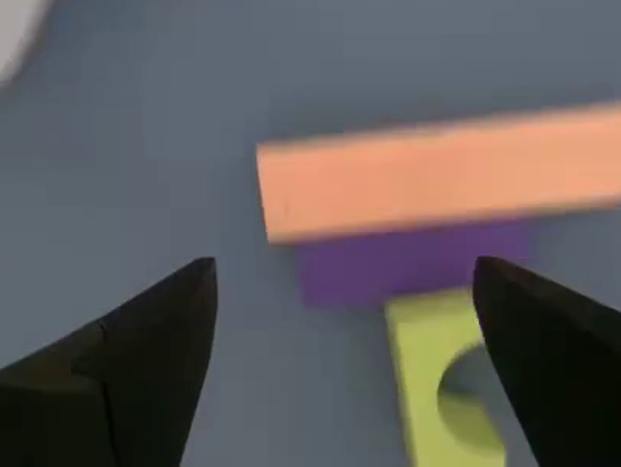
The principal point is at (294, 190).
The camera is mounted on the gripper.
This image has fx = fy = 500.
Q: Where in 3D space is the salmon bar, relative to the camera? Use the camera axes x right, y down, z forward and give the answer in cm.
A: (5.1, -0.8, 16.5)
